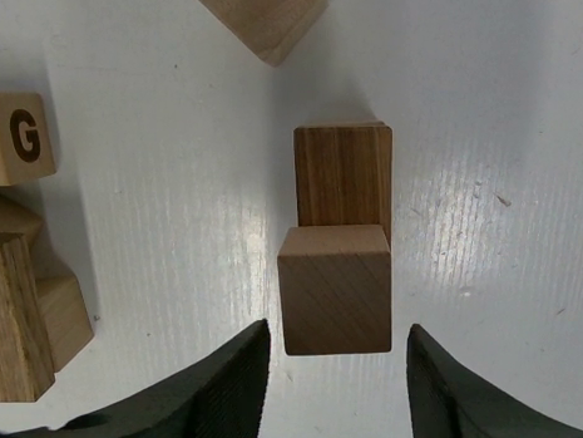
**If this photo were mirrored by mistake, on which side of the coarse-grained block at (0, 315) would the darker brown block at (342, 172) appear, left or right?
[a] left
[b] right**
[a]

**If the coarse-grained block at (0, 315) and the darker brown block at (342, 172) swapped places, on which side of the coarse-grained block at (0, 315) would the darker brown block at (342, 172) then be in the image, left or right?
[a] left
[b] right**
[a]

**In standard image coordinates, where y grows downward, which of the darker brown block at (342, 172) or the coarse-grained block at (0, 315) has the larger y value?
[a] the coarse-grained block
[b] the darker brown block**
[a]

